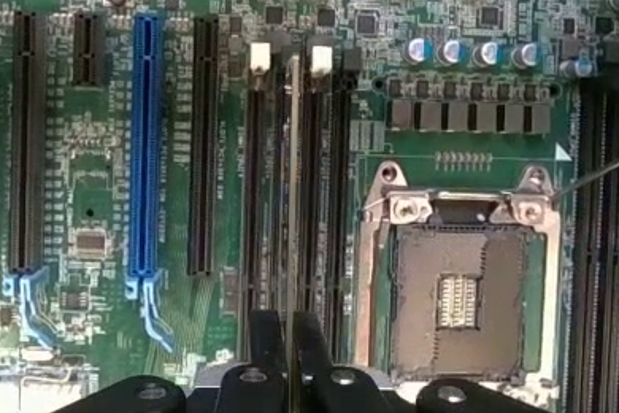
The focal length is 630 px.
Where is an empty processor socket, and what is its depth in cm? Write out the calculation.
Position in the image: (457, 283)
Endpoints: (395, 299), (522, 306)
Apparent span = √((522 − 395)² + (306 − 299)²) = 127 px
True span ≈ 4.8 cm
Distance = focal length × true span ÷ apparent span = 630 × 4.8 ÷ 127 = 23.8 cm
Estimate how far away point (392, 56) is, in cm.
22.7
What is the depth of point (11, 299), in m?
0.222
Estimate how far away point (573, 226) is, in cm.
23.3
